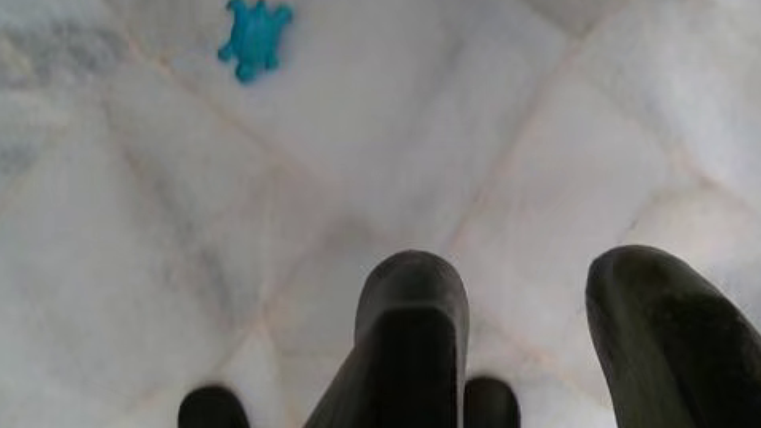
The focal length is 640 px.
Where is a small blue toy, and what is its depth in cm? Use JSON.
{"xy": [255, 34], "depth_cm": 66.4}
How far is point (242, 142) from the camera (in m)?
0.672
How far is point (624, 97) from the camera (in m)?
0.660
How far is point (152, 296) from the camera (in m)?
0.660
